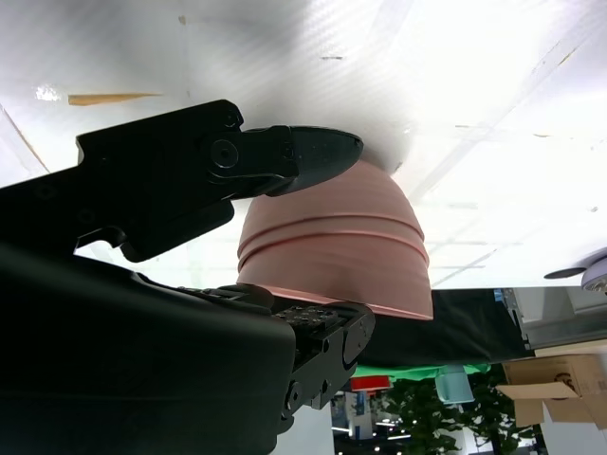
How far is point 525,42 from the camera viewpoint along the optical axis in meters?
0.18

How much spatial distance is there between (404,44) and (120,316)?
0.17 meters

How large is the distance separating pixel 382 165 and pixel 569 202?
220 millimetres

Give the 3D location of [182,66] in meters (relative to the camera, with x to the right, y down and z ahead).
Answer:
(-0.059, -0.078, 0.177)

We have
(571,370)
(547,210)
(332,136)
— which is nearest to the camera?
(332,136)

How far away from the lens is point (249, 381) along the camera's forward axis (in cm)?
7.8

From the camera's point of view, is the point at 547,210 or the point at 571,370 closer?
the point at 547,210

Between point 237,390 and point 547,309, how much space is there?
204.4 centimetres

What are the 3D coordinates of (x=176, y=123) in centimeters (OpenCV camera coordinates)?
(-3.0, -2.4, 8.5)

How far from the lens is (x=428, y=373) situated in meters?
0.99

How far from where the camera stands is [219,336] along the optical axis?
72mm

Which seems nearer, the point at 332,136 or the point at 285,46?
the point at 332,136

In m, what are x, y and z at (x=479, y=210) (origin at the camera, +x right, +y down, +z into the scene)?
(0.170, -0.019, 0.366)

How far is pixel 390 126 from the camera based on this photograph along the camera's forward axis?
233 mm

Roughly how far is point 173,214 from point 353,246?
131mm

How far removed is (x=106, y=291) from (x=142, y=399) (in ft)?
0.06

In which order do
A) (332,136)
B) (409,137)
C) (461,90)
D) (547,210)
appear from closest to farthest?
(332,136) → (461,90) → (409,137) → (547,210)

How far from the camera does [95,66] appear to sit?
171 mm

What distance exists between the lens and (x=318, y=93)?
0.20 meters

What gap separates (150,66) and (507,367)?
215.8 cm

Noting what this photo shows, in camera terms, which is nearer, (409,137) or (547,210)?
(409,137)

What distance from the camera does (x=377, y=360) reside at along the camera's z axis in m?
0.95

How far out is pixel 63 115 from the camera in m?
0.20
